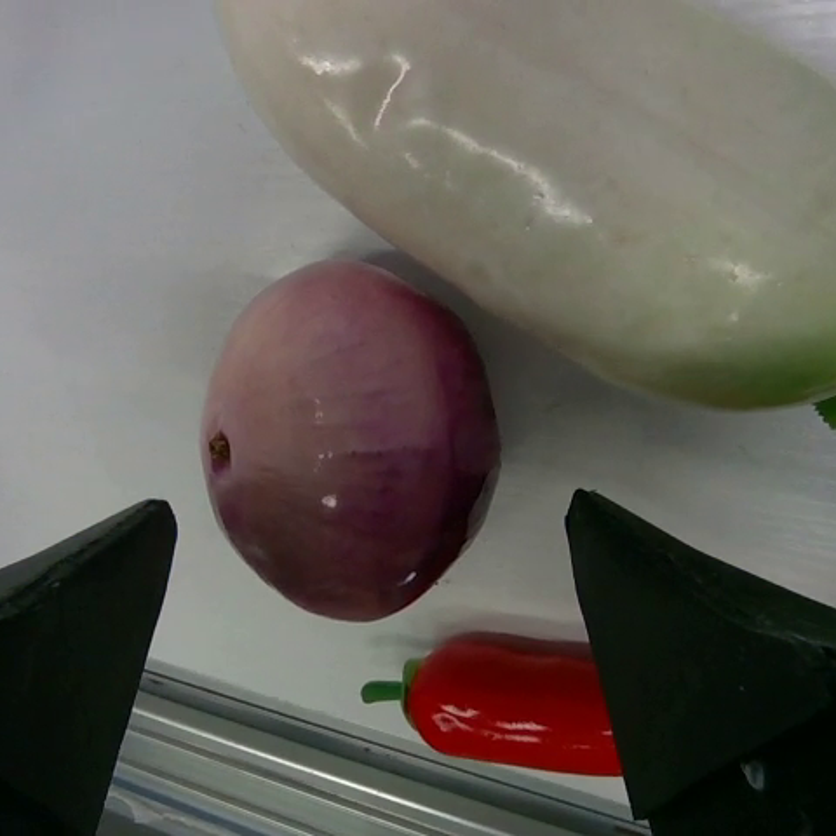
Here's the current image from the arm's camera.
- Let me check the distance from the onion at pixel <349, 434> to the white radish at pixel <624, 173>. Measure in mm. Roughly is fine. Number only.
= 60
